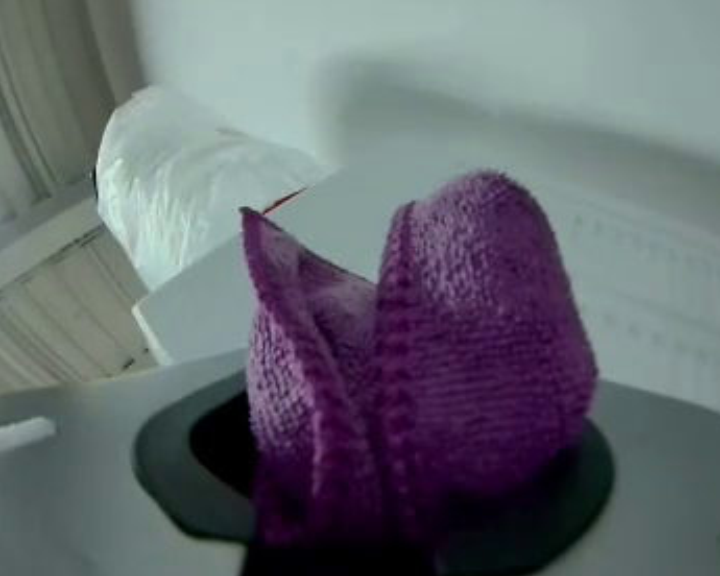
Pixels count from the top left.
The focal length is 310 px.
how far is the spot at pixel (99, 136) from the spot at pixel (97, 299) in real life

~1.300 m

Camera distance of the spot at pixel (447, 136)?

~0.416 m

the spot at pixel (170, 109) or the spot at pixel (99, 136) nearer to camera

the spot at pixel (170, 109)

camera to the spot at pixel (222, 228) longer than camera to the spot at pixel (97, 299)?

no

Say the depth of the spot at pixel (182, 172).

~0.289 m

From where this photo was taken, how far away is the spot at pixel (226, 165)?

~0.289 m

